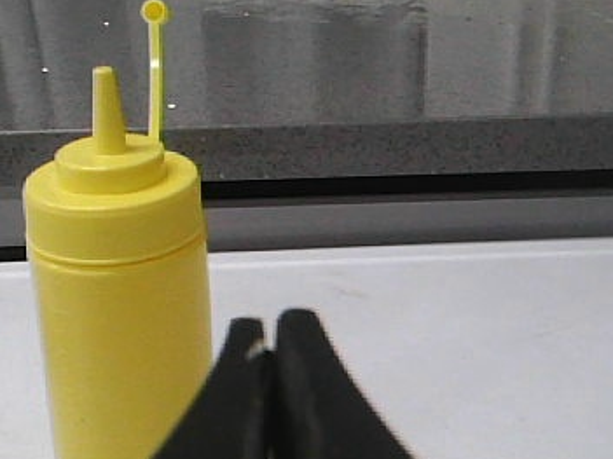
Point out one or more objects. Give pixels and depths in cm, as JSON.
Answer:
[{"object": "bottle", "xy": [117, 341], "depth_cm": 29.3}]

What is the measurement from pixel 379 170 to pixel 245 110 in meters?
0.10

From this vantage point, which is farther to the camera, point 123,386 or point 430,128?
point 430,128

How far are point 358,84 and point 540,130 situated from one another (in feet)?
0.48

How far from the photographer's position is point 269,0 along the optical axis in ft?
3.31

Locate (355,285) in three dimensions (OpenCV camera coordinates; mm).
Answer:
(32, 36, 574)

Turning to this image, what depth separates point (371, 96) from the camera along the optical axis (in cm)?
63.4

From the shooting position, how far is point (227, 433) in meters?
0.09

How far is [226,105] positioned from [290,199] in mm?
83

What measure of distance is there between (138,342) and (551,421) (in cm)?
23.9

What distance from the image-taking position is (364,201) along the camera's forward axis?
0.62 m

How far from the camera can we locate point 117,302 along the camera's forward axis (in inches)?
11.30

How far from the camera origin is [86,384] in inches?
11.88

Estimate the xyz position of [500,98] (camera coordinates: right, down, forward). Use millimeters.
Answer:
(141, -95, 625)

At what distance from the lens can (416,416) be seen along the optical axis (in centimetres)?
44.9

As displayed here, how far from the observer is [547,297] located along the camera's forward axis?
557 mm

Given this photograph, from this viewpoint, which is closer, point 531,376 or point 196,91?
point 531,376

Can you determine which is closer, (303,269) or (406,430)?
(406,430)
